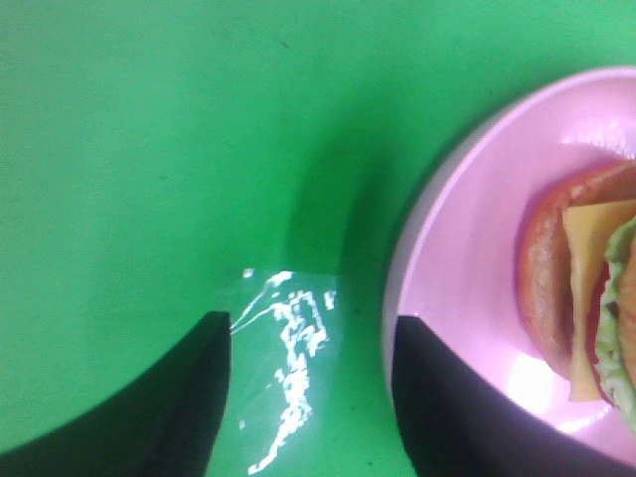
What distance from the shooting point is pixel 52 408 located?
176 millimetres

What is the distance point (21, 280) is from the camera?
171 millimetres

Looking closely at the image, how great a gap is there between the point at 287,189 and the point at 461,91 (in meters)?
0.082

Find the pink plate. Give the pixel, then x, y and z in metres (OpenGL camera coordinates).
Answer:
[467, 258], at (0.058, -0.015, -0.196)

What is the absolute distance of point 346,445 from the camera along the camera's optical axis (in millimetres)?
208

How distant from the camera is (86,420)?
7.6 centimetres

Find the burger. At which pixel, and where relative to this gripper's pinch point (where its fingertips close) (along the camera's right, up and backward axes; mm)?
(586, 288), offset (92, 8, -52)

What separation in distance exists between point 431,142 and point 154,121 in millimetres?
107

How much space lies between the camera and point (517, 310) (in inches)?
8.07

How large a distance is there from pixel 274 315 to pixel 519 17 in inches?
6.24

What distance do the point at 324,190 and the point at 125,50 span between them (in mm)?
84

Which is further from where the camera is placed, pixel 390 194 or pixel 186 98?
pixel 390 194

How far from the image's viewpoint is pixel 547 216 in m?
0.192

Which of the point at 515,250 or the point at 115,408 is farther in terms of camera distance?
the point at 515,250

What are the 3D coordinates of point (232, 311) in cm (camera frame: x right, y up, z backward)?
(-3.3, -3.4, -18.7)

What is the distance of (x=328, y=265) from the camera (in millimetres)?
196

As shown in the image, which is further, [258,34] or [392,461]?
[392,461]

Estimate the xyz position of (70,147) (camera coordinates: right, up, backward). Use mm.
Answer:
(-82, 24, -166)

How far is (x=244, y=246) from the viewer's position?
18.5 cm
